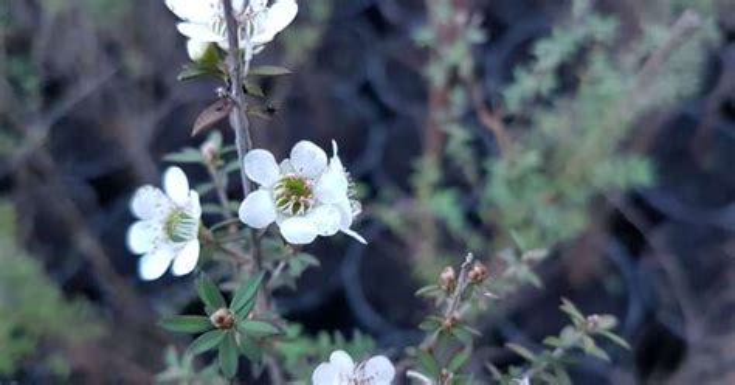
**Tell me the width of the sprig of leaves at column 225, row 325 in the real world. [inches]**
approximately 0.6 in

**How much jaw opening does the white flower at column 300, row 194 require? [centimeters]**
approximately 1.5 cm

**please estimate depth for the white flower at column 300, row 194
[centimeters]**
approximately 19.2 cm

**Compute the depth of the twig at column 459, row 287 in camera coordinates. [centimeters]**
approximately 19.0 cm

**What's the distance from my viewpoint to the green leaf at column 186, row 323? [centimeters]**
approximately 18.7 cm

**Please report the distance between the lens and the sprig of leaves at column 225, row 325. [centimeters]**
approximately 18.5 cm

